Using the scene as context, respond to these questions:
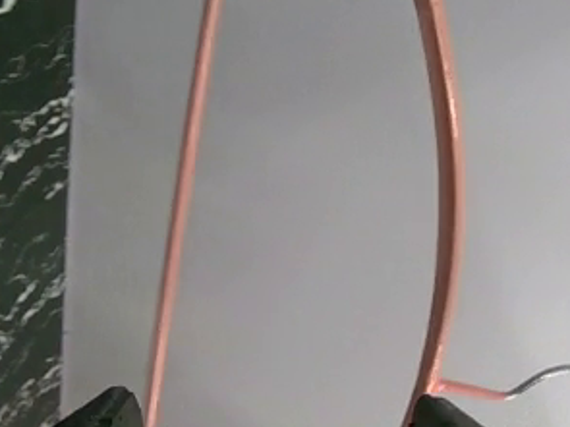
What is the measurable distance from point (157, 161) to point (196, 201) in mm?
55

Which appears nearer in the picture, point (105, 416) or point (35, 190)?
point (105, 416)

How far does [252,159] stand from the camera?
0.726 meters

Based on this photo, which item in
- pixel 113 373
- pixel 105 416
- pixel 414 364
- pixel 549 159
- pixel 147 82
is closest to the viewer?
pixel 105 416

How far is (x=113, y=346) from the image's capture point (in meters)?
0.905

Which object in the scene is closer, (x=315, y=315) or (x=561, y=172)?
(x=561, y=172)

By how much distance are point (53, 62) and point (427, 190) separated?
35.2 centimetres

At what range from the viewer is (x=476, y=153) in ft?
2.158

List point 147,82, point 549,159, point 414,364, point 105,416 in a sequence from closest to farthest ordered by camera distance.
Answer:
1. point 105,416
2. point 549,159
3. point 147,82
4. point 414,364

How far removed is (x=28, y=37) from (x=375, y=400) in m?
0.507

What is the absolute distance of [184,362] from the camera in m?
0.883

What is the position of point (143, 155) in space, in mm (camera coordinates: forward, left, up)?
(759, 139, 55)

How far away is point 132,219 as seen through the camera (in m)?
0.801

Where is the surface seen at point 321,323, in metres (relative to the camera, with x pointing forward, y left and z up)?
(0.796, -0.039, -0.118)

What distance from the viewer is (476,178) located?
0.668 m

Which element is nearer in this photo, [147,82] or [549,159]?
[549,159]

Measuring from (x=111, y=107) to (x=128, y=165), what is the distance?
61 mm

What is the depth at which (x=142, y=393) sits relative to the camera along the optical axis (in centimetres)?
93.3

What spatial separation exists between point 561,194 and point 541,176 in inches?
0.92

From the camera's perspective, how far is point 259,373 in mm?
857

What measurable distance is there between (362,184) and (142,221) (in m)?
0.243

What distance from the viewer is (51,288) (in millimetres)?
826

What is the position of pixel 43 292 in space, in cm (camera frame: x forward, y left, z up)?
(81.2, 26.1, -8.7)
